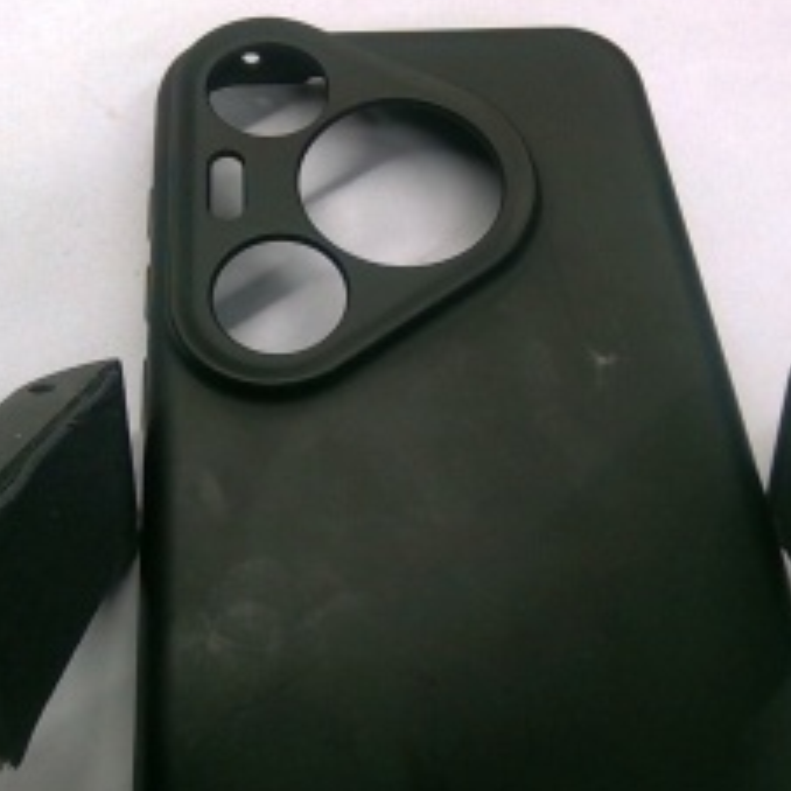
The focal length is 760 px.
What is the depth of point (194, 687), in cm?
8.4
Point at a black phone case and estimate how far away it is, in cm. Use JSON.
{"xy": [470, 621], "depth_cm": 8.7}
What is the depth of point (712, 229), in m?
0.123
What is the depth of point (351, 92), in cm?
11.6
